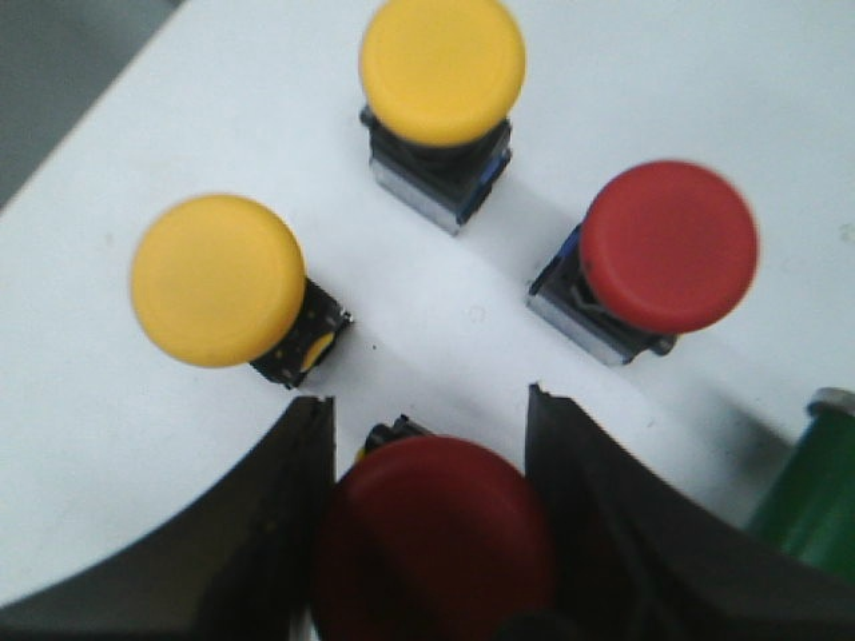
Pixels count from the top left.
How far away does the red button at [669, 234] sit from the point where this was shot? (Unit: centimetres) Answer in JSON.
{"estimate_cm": 14.4}
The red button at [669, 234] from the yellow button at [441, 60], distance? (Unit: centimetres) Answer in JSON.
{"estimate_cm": 6.5}
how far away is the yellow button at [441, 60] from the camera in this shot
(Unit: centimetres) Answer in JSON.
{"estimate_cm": 15.1}
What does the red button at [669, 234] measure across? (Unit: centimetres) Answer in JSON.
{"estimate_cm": 3.8}
